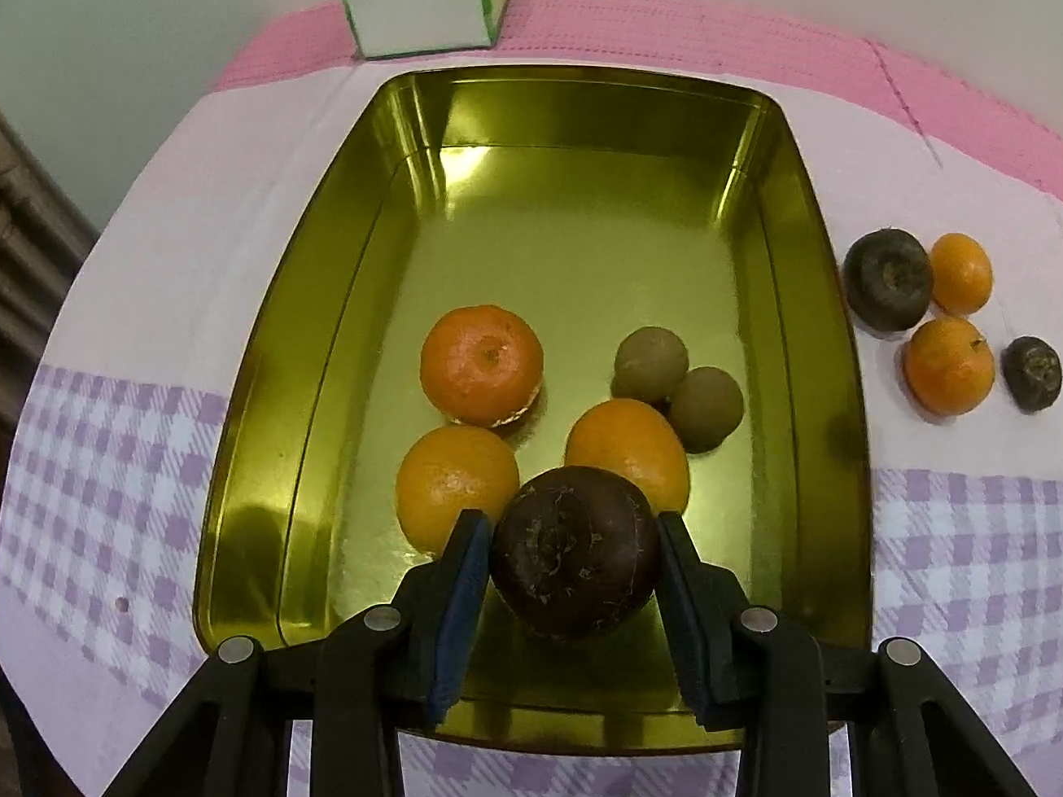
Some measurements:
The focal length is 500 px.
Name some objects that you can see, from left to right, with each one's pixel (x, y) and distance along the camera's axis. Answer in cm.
orange fruit: [451, 470], 12.8 cm
orange fruit: [481, 365], 14.3 cm
small brown round fruit: [575, 553], 10.1 cm
gold metal tray: [595, 206], 20.5 cm
orange fruit: [629, 439], 13.3 cm
small brown round fruit: [651, 361], 15.4 cm
small brown round fruit: [707, 405], 14.9 cm
small brown round fruit: [888, 273], 16.8 cm
orange fruit: [949, 367], 14.8 cm
orange fruit: [962, 270], 16.7 cm

